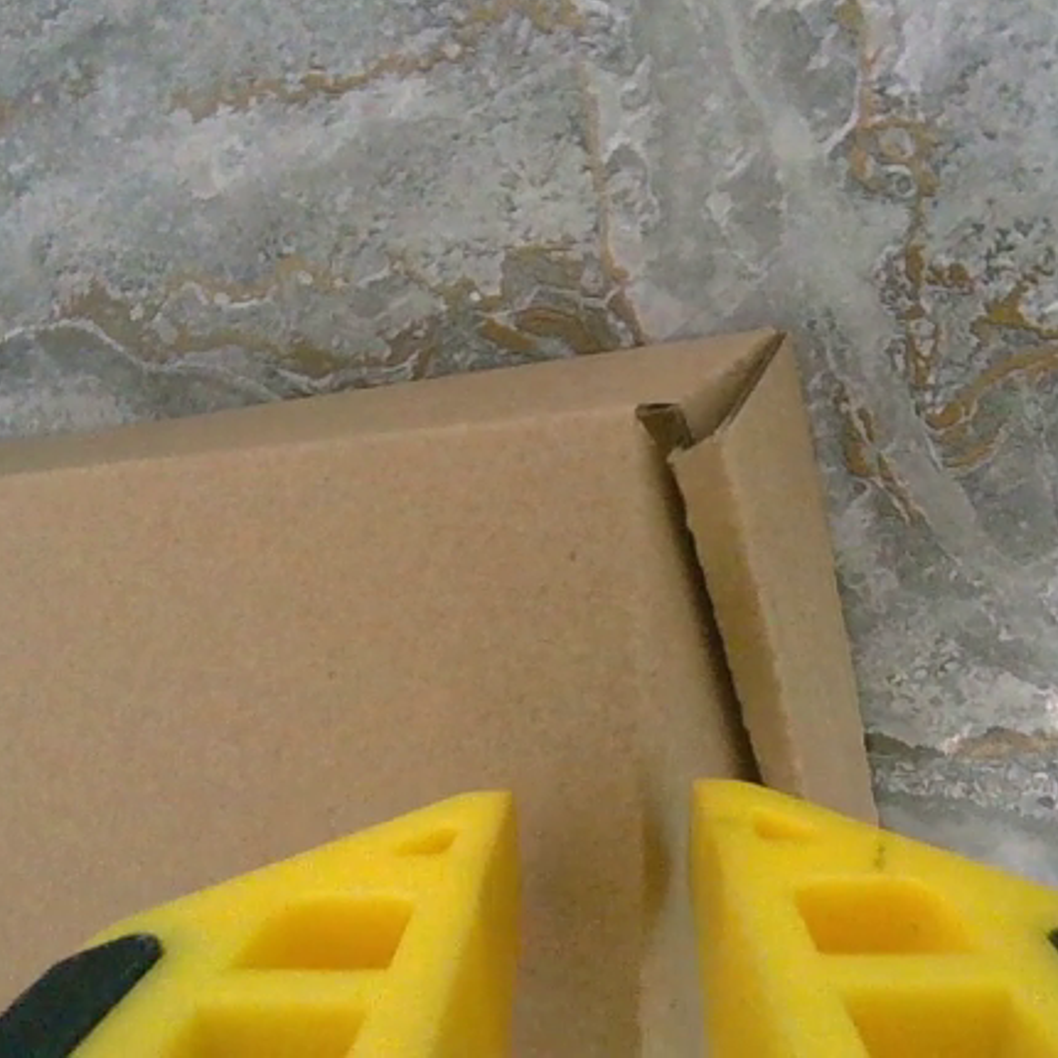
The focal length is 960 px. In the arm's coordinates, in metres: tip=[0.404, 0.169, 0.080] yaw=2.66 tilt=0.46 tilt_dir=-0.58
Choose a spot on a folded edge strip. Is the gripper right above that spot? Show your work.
Folded edge strip: pixel (776, 591)
Going straight down, the gripper lands at: (612, 821)
Error right in the image ≈ 0.008 m
Error up in the image ≈ 0.013 m
Image right, in the arm's axes = (cos(yaw), sin(yaw)) = (cos(2.66), sin(2.66)) = (-0.886, 0.463)
Image up, in the arm's axes = (-sin(yaw), cos(yaw)) = (-0.463, -0.886)
Move = error right × image right + error up × image up = 0.008 × (-0.886, 0.463) + 0.013 × (-0.463, -0.886) = (-0.013, -0.008) m
Target = tip + move = (0.404, 0.169) + (-0.013, -0.008) = (0.391, 0.161) m
Distance to move = √((-0.013)² + (-0.008)²) = 0.015 m
Lined up (within 0.02 m)? 0.015 < 0.02, so yes
